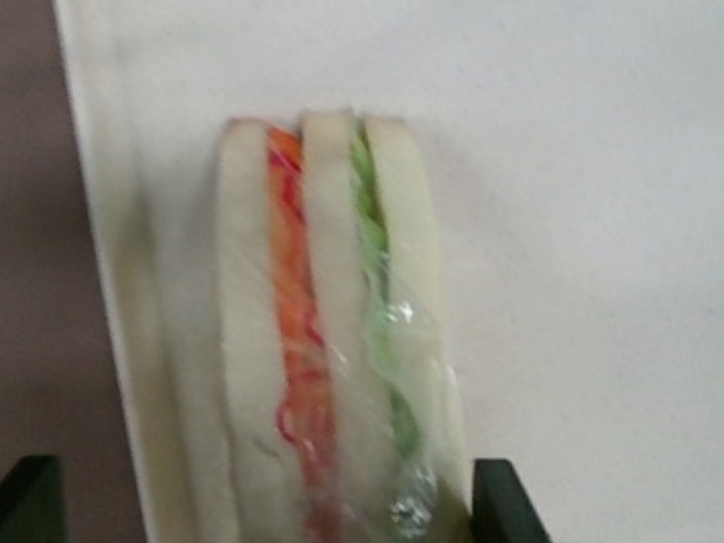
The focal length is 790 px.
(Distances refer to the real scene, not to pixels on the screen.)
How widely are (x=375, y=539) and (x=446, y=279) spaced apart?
0.292 feet

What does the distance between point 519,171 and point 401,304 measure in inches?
2.92

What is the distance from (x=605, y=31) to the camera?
0.20 metres

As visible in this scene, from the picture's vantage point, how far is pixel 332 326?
15.3cm

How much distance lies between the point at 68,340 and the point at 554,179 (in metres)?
0.14

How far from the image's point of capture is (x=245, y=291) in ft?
0.51

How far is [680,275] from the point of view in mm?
222

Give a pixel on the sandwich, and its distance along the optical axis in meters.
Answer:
(330, 316), 0.153 meters

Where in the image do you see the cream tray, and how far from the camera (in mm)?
[690,94], 209 mm

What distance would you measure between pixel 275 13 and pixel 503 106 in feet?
0.21

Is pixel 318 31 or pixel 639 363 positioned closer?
pixel 318 31

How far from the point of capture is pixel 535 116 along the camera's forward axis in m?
0.21

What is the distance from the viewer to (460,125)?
20.8 centimetres

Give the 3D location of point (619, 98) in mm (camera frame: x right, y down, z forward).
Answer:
(68, -46, 208)

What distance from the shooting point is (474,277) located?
0.718ft

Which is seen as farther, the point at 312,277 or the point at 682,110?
the point at 682,110

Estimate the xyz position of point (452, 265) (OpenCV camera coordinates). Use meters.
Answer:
(0.025, -0.002, 0.218)

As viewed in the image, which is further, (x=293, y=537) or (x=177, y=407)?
(x=177, y=407)

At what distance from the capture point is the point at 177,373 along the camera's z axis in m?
0.22
